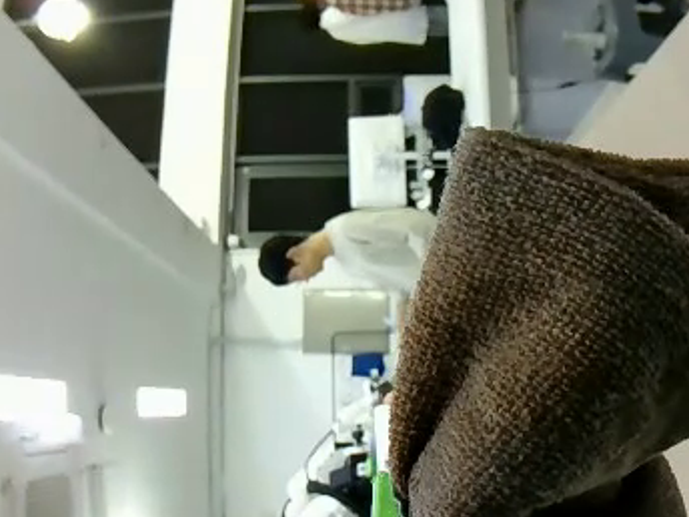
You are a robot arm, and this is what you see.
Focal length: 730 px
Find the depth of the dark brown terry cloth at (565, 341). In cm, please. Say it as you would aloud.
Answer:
eleven centimetres
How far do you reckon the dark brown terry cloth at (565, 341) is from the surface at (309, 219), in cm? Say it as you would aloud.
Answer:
six hundred twenty-six centimetres
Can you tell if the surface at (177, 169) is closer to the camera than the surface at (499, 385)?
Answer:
no
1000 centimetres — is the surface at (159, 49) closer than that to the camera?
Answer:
yes
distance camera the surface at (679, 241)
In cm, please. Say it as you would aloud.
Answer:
eleven centimetres
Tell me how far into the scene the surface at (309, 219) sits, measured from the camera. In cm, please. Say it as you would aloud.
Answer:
six hundred thirty-five centimetres
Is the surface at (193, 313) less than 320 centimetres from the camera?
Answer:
no
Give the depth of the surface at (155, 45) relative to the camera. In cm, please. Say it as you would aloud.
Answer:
five hundred ninety-two centimetres
